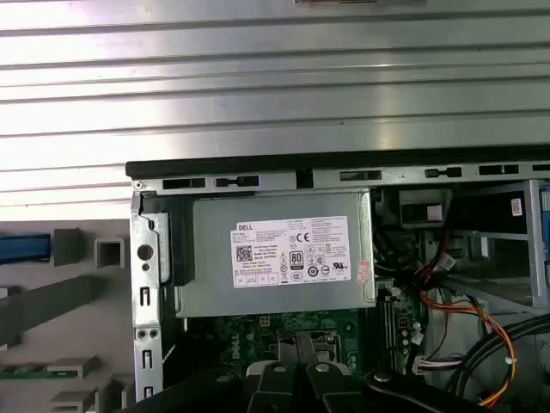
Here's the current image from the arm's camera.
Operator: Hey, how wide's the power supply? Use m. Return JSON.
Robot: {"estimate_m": 0.077}
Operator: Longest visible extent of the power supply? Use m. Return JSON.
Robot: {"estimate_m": 0.116}
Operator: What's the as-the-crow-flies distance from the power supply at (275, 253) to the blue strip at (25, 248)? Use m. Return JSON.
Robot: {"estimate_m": 0.237}
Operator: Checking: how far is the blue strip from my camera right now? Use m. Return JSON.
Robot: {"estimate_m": 0.301}
